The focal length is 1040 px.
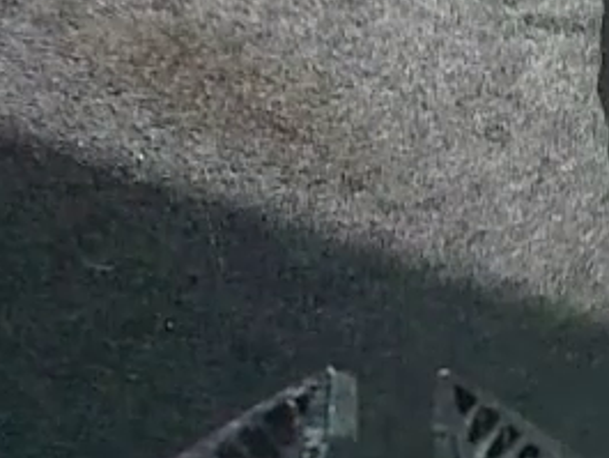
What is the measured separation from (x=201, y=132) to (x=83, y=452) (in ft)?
0.236

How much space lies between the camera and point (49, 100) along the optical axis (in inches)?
8.77

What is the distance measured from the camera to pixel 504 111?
0.737 feet

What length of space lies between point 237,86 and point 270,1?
19mm

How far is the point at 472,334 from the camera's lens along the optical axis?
0.740 ft

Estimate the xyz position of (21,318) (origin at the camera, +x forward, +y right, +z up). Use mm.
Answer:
(223, -59, -19)

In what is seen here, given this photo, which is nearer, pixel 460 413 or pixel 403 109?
pixel 460 413

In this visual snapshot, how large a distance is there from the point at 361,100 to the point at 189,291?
0.055 meters

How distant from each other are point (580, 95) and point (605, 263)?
0.037 meters

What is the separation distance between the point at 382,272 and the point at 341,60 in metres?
0.046

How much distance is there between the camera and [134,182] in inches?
8.79

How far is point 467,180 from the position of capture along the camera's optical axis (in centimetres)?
22.5

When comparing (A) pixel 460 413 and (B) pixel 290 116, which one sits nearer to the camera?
(A) pixel 460 413

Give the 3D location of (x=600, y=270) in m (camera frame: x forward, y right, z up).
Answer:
(0.226, 0.065, -0.009)

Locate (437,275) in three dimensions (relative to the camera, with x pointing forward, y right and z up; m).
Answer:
(0.225, 0.029, -0.010)

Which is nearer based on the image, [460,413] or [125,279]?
[460,413]

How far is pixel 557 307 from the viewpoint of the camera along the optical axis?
0.226 metres

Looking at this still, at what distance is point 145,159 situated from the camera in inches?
8.79

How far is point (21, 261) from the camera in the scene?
223mm

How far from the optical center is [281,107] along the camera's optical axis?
8.80 inches

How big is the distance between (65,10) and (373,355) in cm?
9.7
